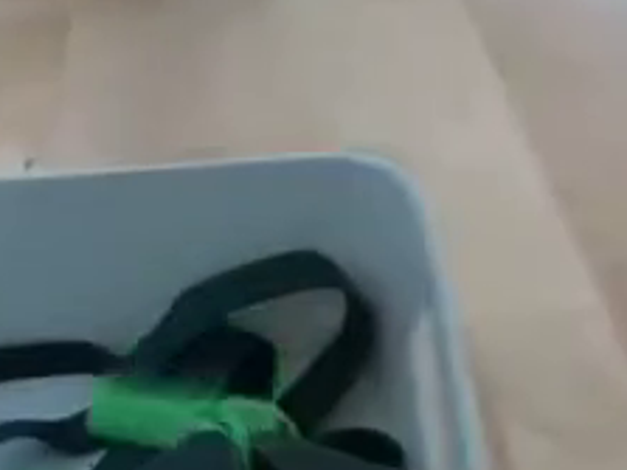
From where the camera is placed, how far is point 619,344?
30.0 centimetres

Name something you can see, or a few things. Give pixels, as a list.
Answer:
- light green rubber band (161, 409)

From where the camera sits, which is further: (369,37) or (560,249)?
(369,37)

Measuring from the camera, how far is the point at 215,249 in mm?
261

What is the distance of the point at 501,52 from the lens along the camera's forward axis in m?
0.413

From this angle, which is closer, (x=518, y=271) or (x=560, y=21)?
(x=518, y=271)

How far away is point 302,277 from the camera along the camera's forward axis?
0.839 feet

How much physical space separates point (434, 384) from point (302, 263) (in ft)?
0.190

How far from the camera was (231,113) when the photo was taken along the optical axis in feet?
1.283

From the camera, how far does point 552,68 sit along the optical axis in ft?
1.321

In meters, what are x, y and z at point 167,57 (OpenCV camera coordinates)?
(-0.069, -0.082, 0.423)

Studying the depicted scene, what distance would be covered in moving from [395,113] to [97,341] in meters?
0.166

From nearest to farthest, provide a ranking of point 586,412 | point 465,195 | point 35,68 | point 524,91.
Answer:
point 586,412 → point 465,195 → point 524,91 → point 35,68

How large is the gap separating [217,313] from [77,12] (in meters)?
0.255

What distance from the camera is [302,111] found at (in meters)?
0.390

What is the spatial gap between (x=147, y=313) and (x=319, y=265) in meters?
0.057

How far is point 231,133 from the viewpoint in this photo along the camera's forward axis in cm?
38.2

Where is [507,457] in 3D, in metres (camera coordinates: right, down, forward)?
(0.054, 0.064, 0.271)
